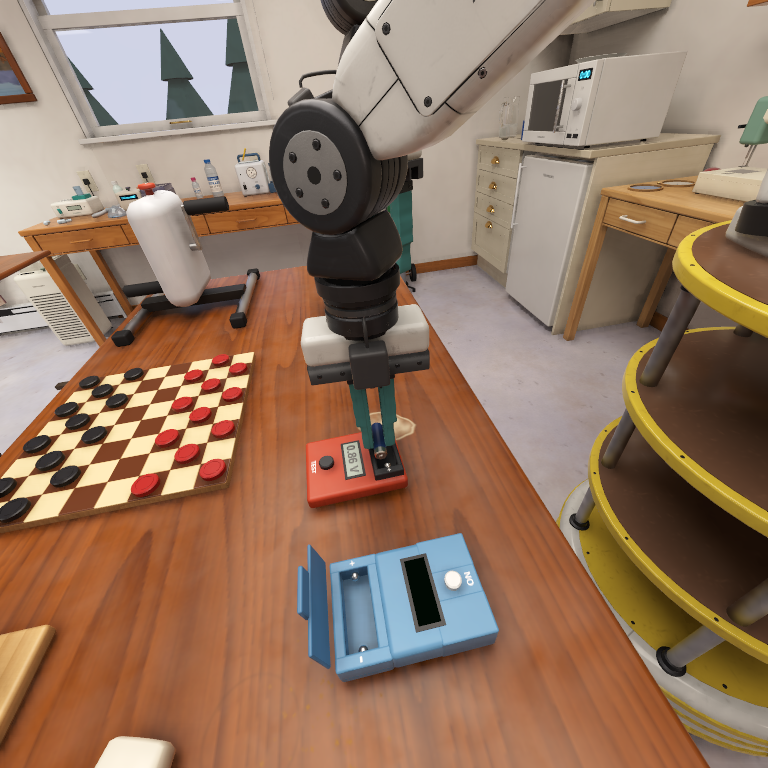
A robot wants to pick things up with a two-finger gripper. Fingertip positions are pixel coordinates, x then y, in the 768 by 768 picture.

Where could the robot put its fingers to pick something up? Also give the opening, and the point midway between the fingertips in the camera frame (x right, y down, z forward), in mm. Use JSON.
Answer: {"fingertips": [[291, 610], [335, 599]], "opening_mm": 33, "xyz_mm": [-53, 168, 262]}

